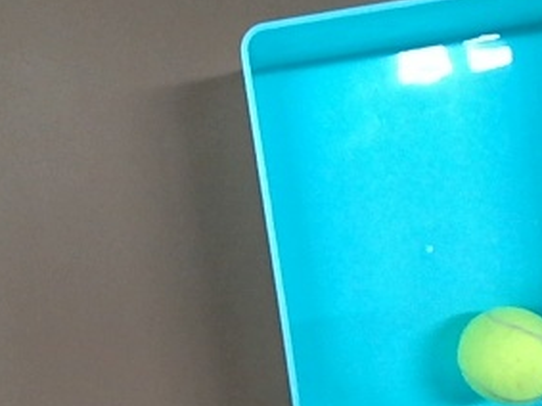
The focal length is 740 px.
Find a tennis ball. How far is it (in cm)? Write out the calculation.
Pixel: (512, 357)
Opposite edges: (510, 307), (510, 403)
Apparent size = 403 - 307 = 96 px
Actual size ~ 6.5 cm
Distance = focal length * actual size / apparent size = 740 * 6.5 / 96 = 50.1 cm
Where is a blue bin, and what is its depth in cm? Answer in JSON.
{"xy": [464, 148], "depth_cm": 52.9}
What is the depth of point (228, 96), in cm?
52.9
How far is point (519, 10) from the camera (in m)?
0.48
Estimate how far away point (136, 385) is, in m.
0.55
